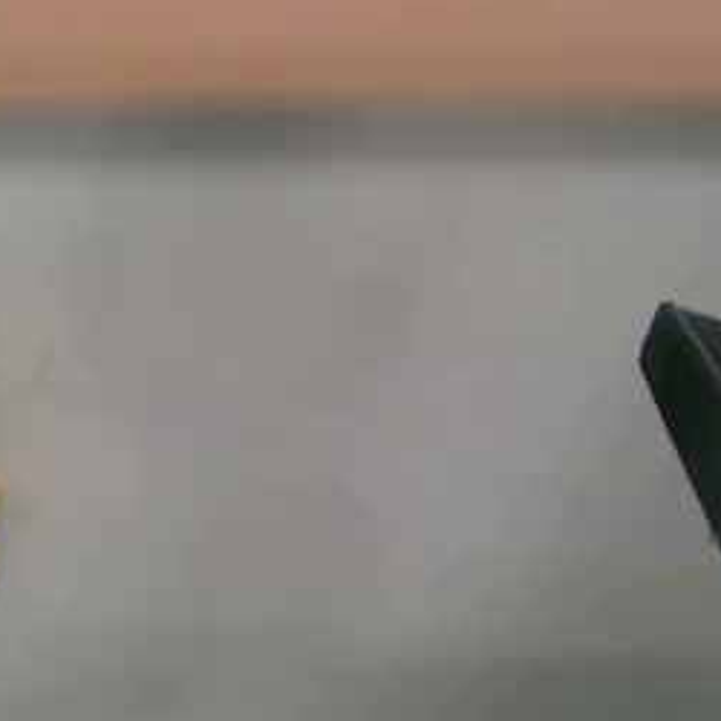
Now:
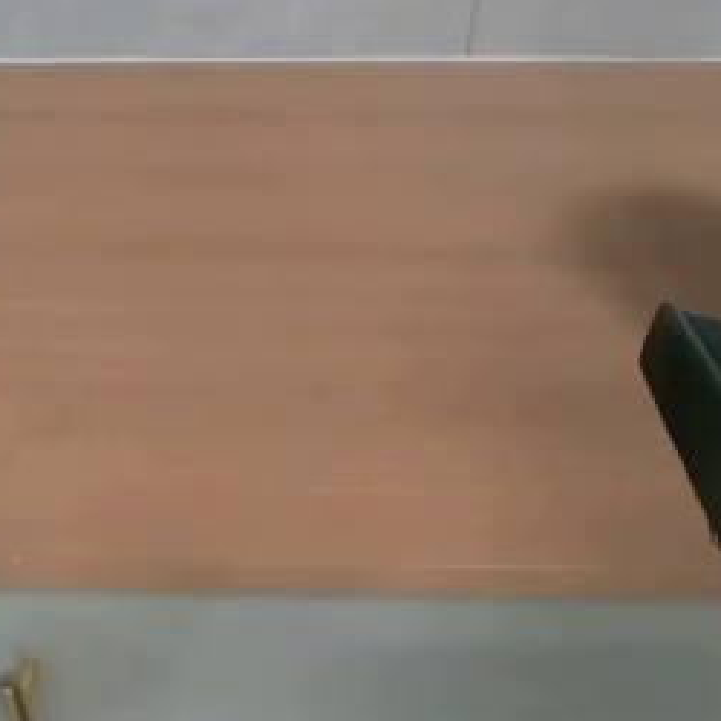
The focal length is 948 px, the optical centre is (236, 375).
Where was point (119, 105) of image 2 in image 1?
out of view
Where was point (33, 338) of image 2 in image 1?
out of view
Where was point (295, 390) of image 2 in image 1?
out of view
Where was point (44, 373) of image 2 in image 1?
out of view
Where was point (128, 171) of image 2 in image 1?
out of view
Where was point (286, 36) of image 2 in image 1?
out of view
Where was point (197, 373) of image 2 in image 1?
out of view
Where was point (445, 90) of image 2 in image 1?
out of view
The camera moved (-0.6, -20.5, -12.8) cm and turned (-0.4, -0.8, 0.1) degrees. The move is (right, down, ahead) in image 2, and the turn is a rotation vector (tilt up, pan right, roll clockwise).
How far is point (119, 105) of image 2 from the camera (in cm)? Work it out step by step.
In image 1: out of view, so can't triangulate
Depth by eye ~ 75.8 cm
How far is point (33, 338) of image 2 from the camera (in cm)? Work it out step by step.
In image 1: out of view, so can't triangulate
Depth by eye ~ 50.1 cm
